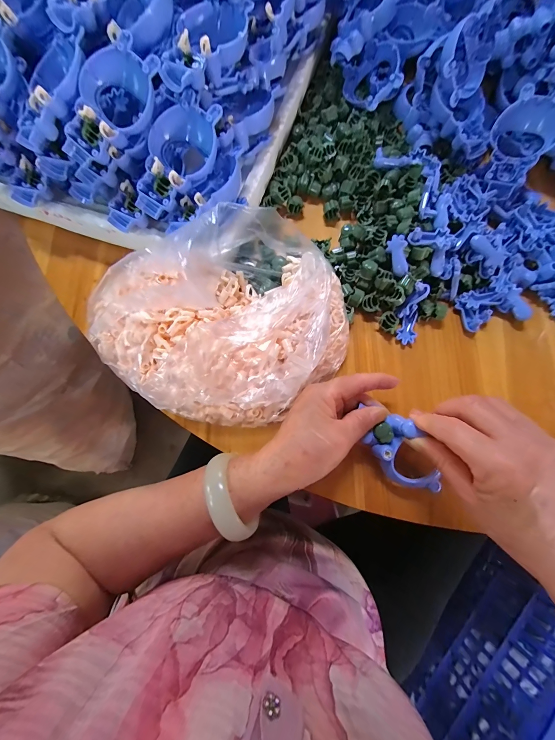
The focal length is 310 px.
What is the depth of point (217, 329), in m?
0.254
